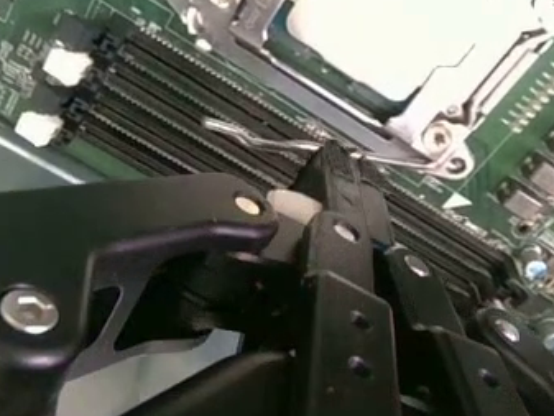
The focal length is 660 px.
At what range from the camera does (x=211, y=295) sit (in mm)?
108

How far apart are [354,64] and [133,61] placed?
0.06 meters

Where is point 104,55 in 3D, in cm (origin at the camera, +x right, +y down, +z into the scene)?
(-4.4, -3.9, 16.7)

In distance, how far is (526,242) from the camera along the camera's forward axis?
0.20 m

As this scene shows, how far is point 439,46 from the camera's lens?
166 mm

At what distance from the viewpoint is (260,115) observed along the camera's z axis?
0.18m

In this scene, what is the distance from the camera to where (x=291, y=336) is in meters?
0.09

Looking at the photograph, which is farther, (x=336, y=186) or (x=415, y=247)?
(x=415, y=247)

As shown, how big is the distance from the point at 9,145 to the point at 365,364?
0.14 metres

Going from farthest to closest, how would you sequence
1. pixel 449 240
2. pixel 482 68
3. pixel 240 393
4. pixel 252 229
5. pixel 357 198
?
pixel 449 240 > pixel 482 68 > pixel 357 198 > pixel 252 229 > pixel 240 393

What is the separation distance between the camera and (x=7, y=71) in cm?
18.5

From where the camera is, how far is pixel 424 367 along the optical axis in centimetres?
9.8

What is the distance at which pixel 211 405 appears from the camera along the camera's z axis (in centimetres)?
7.4

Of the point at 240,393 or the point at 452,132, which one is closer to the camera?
the point at 240,393

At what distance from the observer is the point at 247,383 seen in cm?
8.0

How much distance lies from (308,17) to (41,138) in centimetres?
7.7

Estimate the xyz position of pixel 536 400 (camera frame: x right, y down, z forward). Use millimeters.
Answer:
(42, 31, 103)

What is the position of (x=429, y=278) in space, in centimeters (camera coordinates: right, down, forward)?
(2.9, 1.3, 12.1)

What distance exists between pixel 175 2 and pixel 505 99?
0.305ft

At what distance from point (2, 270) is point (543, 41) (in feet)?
0.47

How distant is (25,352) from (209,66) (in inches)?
5.00

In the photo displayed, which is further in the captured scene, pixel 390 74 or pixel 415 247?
pixel 415 247

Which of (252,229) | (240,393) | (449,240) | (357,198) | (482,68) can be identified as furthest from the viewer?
(449,240)
